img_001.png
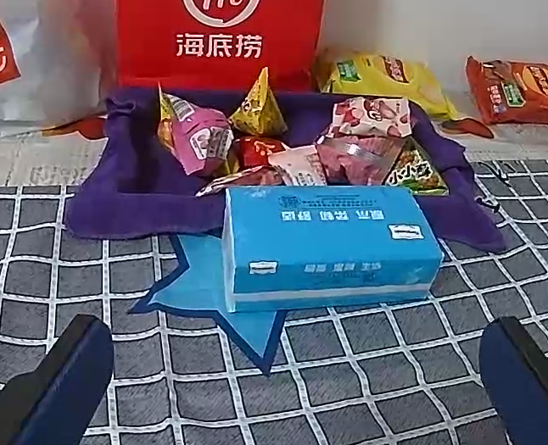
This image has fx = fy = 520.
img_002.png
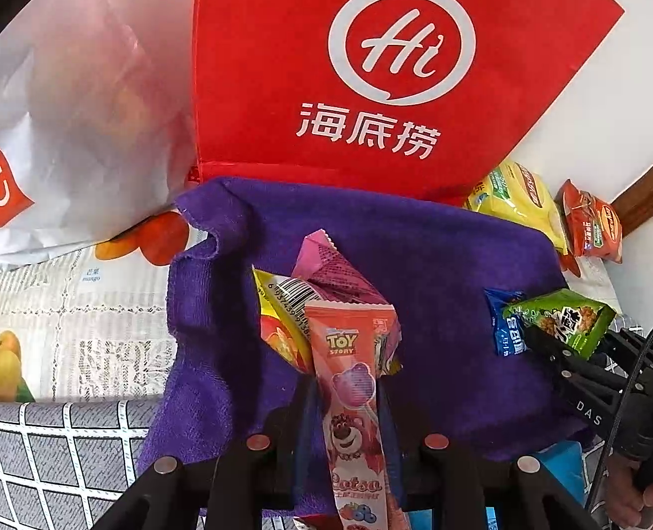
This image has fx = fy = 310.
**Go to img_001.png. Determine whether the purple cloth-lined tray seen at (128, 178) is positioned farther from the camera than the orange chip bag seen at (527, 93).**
no

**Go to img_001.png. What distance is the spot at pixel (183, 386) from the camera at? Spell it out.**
thirty-three centimetres

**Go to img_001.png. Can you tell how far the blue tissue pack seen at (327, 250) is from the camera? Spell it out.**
thirty-seven centimetres

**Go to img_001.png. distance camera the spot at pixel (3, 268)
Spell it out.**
thirty-eight centimetres

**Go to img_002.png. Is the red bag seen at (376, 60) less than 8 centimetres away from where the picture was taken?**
no

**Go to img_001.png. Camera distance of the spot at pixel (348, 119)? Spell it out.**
forty-eight centimetres

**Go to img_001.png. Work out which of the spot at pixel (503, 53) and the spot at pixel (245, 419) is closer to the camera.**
the spot at pixel (245, 419)

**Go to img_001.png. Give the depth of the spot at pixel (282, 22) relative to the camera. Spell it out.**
fifty-five centimetres

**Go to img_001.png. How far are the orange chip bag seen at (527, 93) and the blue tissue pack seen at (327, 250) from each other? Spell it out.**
fifty centimetres

